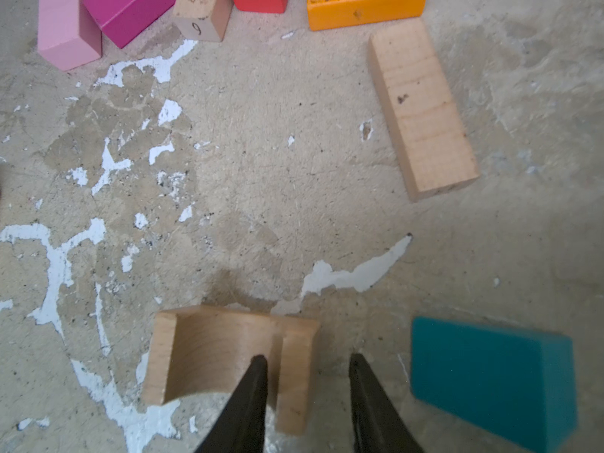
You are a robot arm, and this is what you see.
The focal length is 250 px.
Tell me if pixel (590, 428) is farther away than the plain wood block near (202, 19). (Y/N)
N
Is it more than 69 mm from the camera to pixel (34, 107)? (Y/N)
Y
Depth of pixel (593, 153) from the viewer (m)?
around 0.105 m
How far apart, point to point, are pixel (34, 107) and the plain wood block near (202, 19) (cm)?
around 12.6 cm
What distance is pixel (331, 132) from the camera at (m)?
around 0.127 m
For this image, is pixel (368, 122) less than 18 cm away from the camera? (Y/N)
Y
